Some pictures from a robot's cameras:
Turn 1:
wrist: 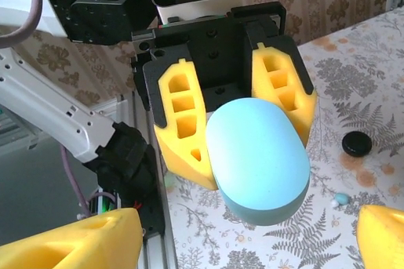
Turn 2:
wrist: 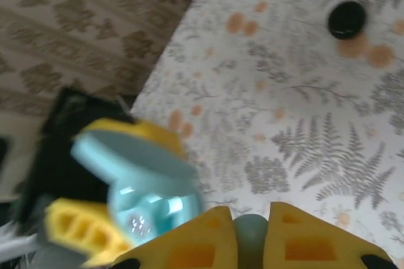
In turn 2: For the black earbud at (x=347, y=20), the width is 4.8 cm.
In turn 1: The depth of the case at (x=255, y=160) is 12.5 cm.
